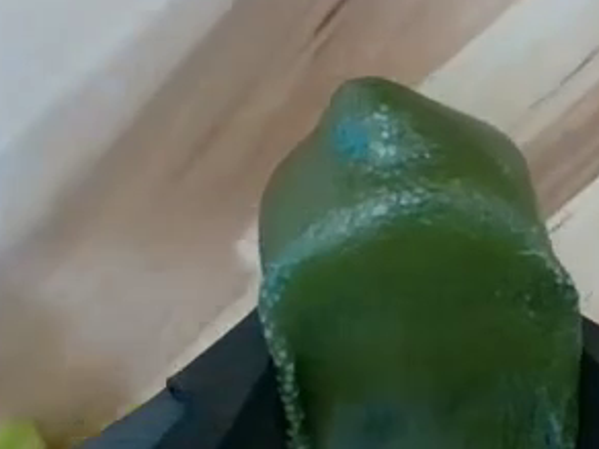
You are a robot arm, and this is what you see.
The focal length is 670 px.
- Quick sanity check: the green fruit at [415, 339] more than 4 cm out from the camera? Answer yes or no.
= Yes
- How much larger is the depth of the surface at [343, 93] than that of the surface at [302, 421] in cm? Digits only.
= 2.0
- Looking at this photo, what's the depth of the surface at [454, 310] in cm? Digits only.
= 8.1
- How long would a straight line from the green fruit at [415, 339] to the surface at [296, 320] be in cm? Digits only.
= 1.5
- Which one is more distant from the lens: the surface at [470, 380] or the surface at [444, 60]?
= surface at [444, 60]
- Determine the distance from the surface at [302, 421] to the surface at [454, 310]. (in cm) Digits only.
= 2.5
